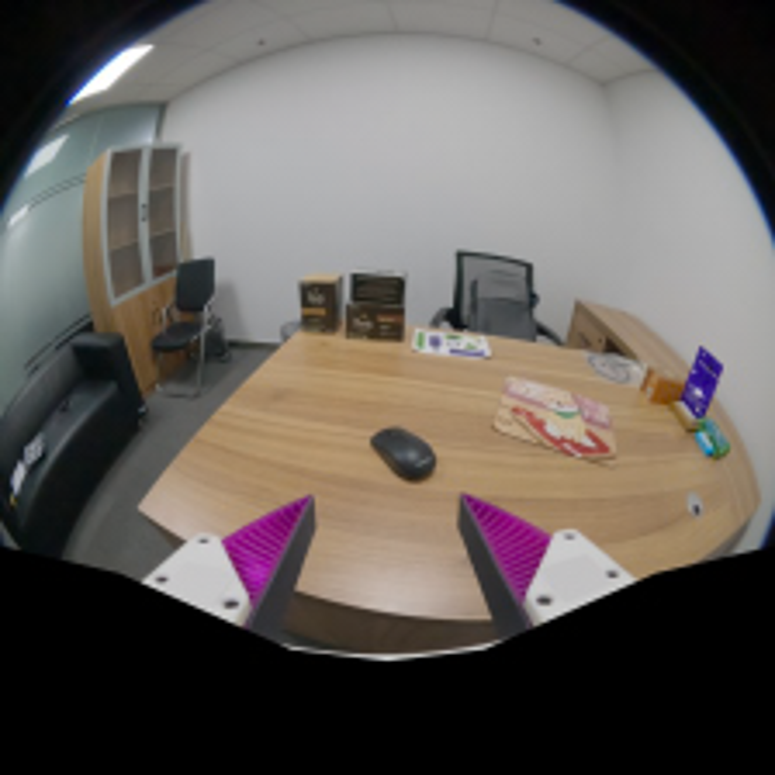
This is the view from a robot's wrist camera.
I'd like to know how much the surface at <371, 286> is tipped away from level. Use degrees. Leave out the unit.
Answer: 86
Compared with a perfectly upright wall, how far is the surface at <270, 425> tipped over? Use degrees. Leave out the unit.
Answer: 90
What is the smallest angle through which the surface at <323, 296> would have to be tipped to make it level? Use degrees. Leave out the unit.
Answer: 89
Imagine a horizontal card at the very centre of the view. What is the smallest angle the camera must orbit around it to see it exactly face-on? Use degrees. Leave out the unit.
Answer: 56
